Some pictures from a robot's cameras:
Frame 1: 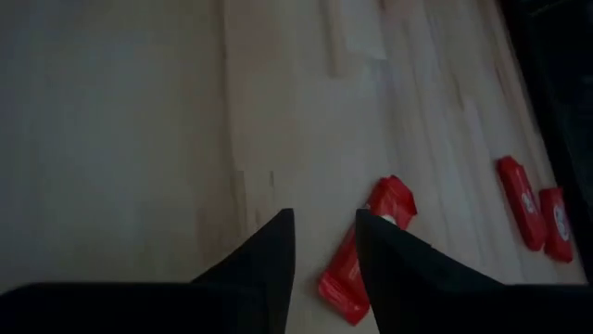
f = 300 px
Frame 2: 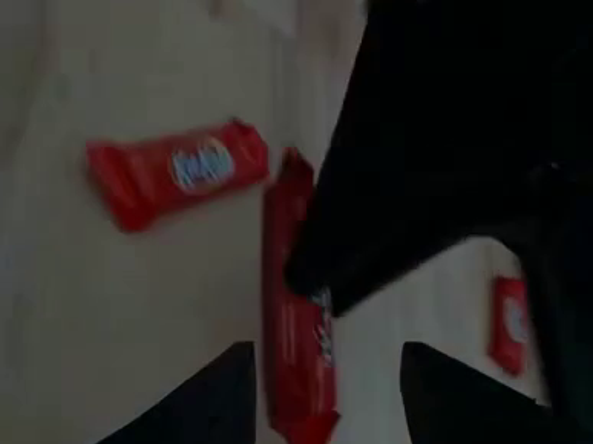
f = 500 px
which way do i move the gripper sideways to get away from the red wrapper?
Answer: Right
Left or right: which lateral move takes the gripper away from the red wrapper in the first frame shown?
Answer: Left
